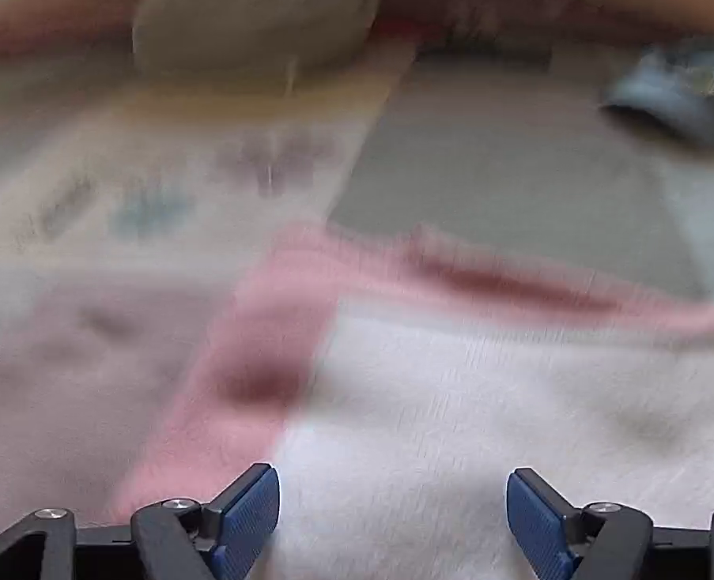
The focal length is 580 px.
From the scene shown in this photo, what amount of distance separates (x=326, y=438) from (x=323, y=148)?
33.6 centimetres

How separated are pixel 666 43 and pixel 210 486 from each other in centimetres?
83.5

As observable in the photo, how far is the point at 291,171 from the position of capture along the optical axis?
17.59 inches

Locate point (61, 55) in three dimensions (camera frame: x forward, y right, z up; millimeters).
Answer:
(907, -534, 430)

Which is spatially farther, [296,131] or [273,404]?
[296,131]

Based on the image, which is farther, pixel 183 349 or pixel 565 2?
pixel 565 2

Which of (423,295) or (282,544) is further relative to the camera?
(423,295)

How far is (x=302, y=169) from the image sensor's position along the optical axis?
1.472 ft

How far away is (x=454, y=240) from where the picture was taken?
1.161ft

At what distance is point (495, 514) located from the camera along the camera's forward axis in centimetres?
15.7

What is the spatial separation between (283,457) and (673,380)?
142 millimetres

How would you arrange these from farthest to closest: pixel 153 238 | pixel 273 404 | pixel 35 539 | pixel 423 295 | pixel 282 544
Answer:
pixel 153 238 → pixel 423 295 → pixel 273 404 → pixel 282 544 → pixel 35 539

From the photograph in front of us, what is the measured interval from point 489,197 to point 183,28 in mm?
457

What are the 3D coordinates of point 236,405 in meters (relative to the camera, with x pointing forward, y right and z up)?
(0.202, -0.043, -0.040)

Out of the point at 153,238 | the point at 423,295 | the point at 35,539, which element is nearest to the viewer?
the point at 35,539

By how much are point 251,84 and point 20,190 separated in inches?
10.77

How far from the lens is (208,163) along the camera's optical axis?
475mm

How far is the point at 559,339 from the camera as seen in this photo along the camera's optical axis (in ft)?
0.717

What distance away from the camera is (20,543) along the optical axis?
73 millimetres

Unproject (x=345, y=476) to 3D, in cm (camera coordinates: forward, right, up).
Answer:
(17.0, -0.4, -5.6)

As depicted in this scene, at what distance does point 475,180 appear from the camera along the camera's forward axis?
414mm

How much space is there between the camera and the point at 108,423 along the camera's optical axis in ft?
0.828

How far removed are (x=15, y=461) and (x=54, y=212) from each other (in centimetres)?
25.4
